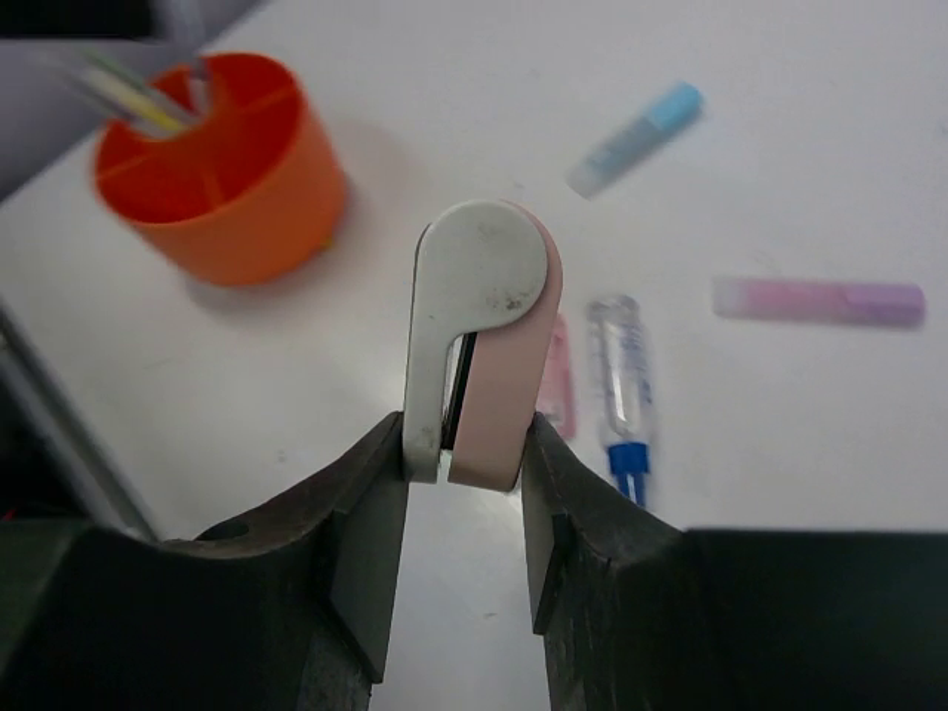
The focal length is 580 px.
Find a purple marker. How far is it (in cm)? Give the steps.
Position in the image: (870, 304)
Endpoints: (817, 321), (819, 282)
Size in pixels = sqrt((819 - 817)^2 + (321 - 282)^2) = 39 px
Physical size: about 2.3 cm
Distance = focal length * physical size / size in pixels = 580 * 2.3 / 39 = 34.2 cm
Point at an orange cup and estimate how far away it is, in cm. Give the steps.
Position in the image: (215, 184)
Endpoints: (142, 236), (317, 117)
Size in pixels = sqrt((317 - 142)^2 + (236 - 117)^2) = 212 px
Physical size: about 13.5 cm
Distance = focal length * physical size / size in pixels = 580 * 13.5 / 212 = 36.9 cm
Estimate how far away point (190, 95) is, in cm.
36.3
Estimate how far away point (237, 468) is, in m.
0.37
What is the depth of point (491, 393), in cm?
13.0
